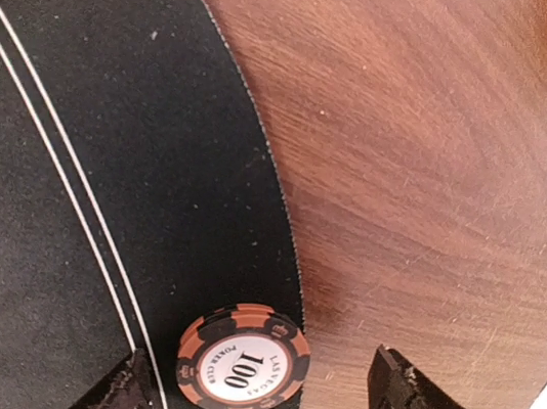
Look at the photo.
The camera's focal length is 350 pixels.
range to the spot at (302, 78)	3.5 in
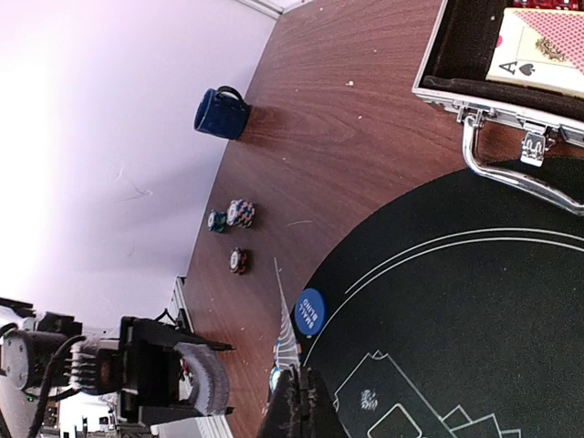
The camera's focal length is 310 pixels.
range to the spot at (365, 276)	10.2 in
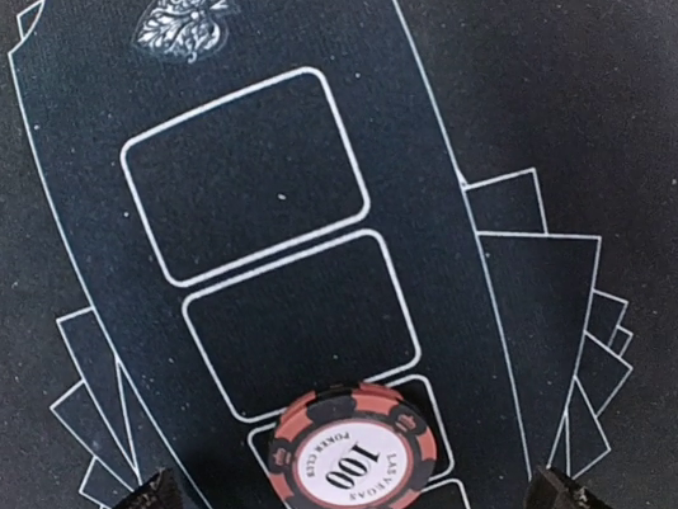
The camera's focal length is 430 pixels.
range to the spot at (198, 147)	3.3 in
